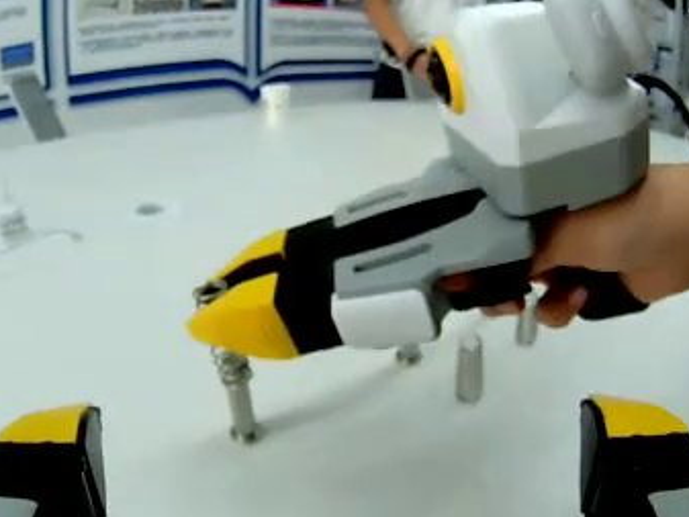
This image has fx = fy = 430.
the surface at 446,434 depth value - 22.0 centimetres
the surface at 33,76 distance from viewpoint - 111.0 centimetres
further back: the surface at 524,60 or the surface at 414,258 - the surface at 414,258
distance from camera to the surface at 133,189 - 54.9 centimetres
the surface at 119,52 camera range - 171.7 centimetres
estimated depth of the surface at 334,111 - 113.2 centimetres
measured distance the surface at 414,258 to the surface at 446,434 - 13.3 centimetres
